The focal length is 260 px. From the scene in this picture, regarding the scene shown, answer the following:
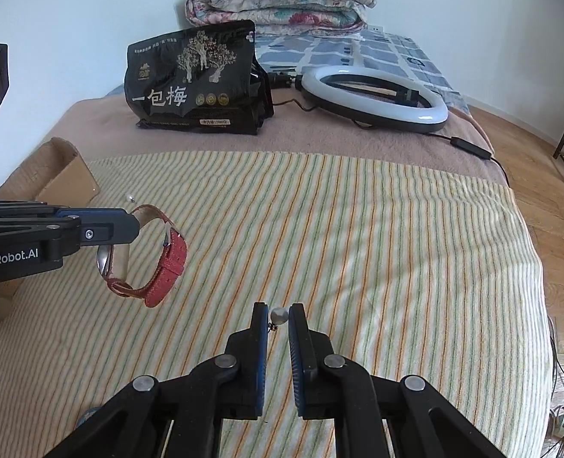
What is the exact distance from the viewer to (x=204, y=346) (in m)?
0.168

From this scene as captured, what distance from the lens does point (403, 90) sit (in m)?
0.412

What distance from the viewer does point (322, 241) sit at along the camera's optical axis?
0.217 metres

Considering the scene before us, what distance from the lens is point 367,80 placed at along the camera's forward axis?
44.9 cm

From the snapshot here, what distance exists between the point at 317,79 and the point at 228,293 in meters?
0.347

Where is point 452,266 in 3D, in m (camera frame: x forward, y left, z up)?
(0.192, -0.147, -0.031)

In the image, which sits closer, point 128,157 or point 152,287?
point 152,287

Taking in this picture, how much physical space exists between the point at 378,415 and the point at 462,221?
0.243m

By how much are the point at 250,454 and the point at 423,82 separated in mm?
745

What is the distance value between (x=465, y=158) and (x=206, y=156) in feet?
1.140

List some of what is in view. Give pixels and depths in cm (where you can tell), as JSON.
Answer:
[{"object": "red-strapped watch", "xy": [151, 260]}, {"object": "pearl earring", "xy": [279, 314], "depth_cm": 12.3}]

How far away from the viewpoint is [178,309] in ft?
0.614

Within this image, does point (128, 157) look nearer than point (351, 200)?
No

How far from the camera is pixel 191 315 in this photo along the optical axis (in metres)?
0.183

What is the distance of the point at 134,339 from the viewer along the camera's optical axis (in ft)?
0.558

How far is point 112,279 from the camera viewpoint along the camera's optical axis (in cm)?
14.2

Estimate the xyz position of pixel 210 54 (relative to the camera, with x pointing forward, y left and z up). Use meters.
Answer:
(0.279, 0.090, 0.227)

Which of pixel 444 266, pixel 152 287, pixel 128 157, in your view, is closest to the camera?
pixel 152 287
